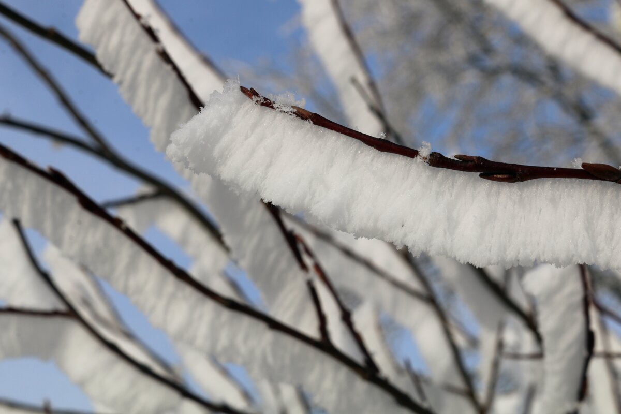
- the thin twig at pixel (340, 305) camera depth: 26.7 centimeters
